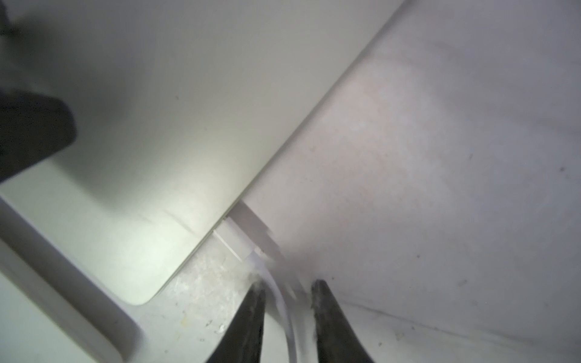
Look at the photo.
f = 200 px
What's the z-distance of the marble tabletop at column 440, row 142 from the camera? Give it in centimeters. 9.1 cm
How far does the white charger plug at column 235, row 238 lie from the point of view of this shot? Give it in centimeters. 9.5 cm
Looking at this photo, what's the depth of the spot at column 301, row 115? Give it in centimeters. 8.1 cm
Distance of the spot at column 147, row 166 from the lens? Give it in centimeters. 8.1 cm
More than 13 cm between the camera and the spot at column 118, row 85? no
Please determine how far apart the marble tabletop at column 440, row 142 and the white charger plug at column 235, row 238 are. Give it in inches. 4.0 in
